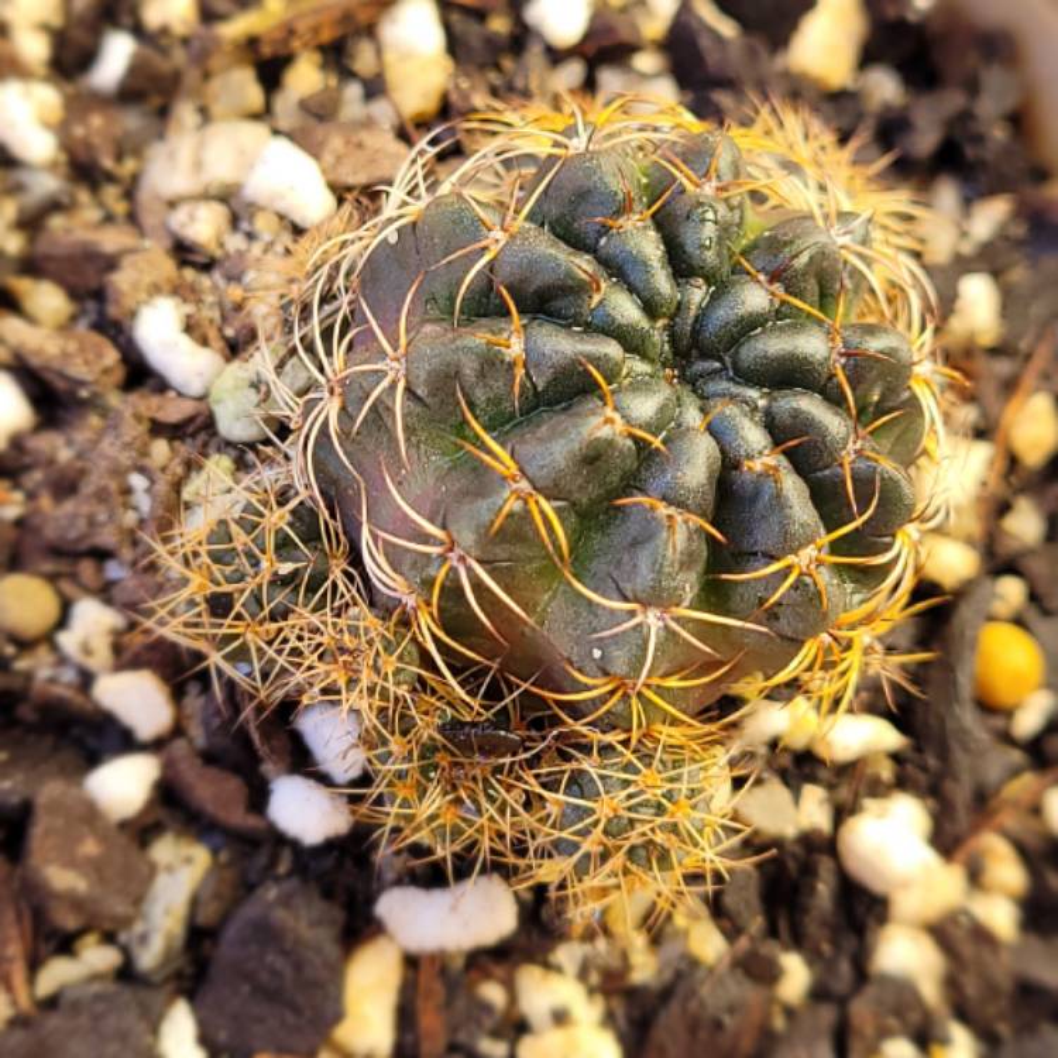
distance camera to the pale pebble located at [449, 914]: 4.9 in.
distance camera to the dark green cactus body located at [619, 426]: 4.0 in.
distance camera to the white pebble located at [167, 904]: 4.9 in.
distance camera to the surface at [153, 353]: 5.0 in.
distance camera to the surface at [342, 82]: 5.5 in.
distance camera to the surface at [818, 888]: 5.1 in.
